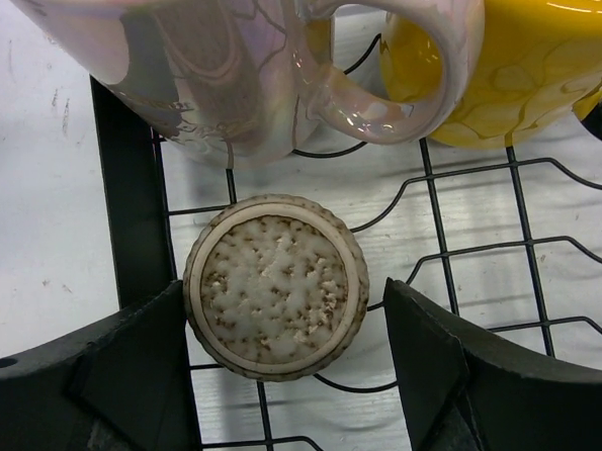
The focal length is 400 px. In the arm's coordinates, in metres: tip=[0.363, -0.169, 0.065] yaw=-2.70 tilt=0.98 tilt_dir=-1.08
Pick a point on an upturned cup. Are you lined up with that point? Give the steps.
Upturned cup: pixel (276, 286)
Where the gripper would land if lowered vertically: (282, 310)
Gap right in the image ≈ -0.001 m
Gap up in the image ≈ 0.009 m
Image right, in the arm's axes = (cos(yaw), sin(yaw)) = (cos(-2.70), sin(-2.70)) = (-0.904, -0.427)
Image up, in the arm's axes = (-sin(yaw), cos(yaw)) = (0.427, -0.904)
Move = gap right × image right + gap up × image up = -0.001 × (-0.904, -0.427) + 0.009 × (0.427, -0.904) = (0.005, -0.008) m
Target = tip + move = (0.363, -0.169) + (0.005, -0.008) = (0.368, -0.177) m
Length of the move = √(0.005² + (-0.008)²) = 0.009 m
Lined up (within 0.02 m)? 0.009 < 0.02, so yes
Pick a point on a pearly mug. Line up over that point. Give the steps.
Pearly mug: pixel (228, 70)
Where the gripper would land if lowered vertically: (282, 310)
Gap right in the image ≈ -0.009 m
Gap up in the image ≈ 0.064 m
Image right, in the arm's axes = (cos(yaw), sin(yaw)) = (cos(-2.70), sin(-2.70)) = (-0.904, -0.427)
Image up, in the arm's axes = (-sin(yaw), cos(yaw)) = (0.427, -0.904)
Move = gap right × image right + gap up × image up = -0.009 × (-0.904, -0.427) + 0.064 × (0.427, -0.904) = (0.035, -0.054) m
Target = tip + move = (0.363, -0.169) + (0.035, -0.054) = (0.398, -0.223) m
Length of the move = √(0.035² + (-0.054)²) = 0.064 m
Already lined up (within 0.02 m)? 0.064 ≥ 0.02, so no
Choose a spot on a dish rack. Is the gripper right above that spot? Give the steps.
Dish rack: pixel (126, 203)
Where the gripper would land if lowered vertically: (282, 310)
Gap right in the image ≈ -0.059 m
Gap up in the image ≈ 0.040 m
Image right, in the arm's axes = (cos(yaw), sin(yaw)) = (cos(-2.70), sin(-2.70)) = (-0.904, -0.427)
Image up, in the arm's axes = (-sin(yaw), cos(yaw)) = (0.427, -0.904)
Move = gap right × image right + gap up × image up = -0.059 × (-0.904, -0.427) + 0.040 × (0.427, -0.904) = (0.070, -0.011) m
Target = tip + move = (0.363, -0.169) + (0.070, -0.011) = (0.433, -0.180) m
Length of the move = √(0.070² + (-0.011)²) = 0.071 m
Lined up (within 0.02 m)? 0.071 ≥ 0.02, so no
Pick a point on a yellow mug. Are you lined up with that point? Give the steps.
Yellow mug: pixel (510, 50)
Where the gripper would land if lowered vertically: (282, 310)
Gap right in the image ≈ 0.066 m
Gap up in the image ≈ 0.071 m
Image right, in the arm's axes = (cos(yaw), sin(yaw)) = (cos(-2.70), sin(-2.70)) = (-0.904, -0.427)
Image up, in the arm's axes = (-sin(yaw), cos(yaw)) = (0.427, -0.904)
Move = gap right × image right + gap up × image up = 0.066 × (-0.904, -0.427) + 0.071 × (0.427, -0.904) = (-0.029, -0.092) m
Target = tip + move = (0.363, -0.169) + (-0.029, -0.092) = (0.334, -0.261) m
Length of the move = √((-0.029)² + (-0.092)²) = 0.096 m
Lined up (within 0.02 m)? 0.096 ≥ 0.02, so no
